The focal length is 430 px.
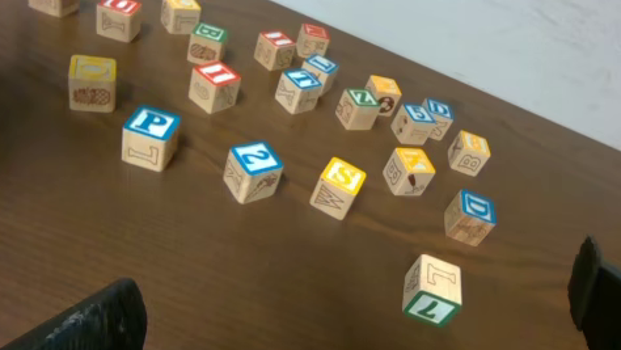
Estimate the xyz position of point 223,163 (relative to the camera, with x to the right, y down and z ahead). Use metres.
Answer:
(-0.067, -0.010, 0.339)

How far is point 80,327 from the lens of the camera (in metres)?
0.079

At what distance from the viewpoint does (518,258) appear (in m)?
0.358

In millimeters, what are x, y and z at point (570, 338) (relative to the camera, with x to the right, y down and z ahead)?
(198, 125, 312)

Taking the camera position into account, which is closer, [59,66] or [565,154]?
[59,66]

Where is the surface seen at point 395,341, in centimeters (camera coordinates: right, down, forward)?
(5.4, 10.5, 27.0)

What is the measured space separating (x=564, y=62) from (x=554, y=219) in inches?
9.80

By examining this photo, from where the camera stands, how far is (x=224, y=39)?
414 mm

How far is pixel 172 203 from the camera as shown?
29.8cm

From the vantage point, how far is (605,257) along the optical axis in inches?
15.61

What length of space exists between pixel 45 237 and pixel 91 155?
7.1 cm

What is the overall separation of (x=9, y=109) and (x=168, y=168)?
117 mm

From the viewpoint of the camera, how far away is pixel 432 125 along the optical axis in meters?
0.419

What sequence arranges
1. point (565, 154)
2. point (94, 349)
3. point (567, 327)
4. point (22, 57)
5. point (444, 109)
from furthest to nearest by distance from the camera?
point (565, 154) > point (444, 109) > point (22, 57) > point (567, 327) > point (94, 349)

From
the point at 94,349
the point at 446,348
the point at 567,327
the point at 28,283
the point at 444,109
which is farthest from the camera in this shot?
the point at 444,109

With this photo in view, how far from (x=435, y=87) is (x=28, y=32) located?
44.8 cm

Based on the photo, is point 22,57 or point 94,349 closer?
point 94,349

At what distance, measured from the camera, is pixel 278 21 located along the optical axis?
55.1cm

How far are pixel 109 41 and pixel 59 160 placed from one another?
16.2 cm

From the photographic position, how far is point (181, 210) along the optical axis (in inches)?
11.69

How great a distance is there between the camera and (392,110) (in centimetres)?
45.2

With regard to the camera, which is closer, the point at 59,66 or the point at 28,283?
the point at 28,283

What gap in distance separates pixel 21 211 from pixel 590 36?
61.6cm
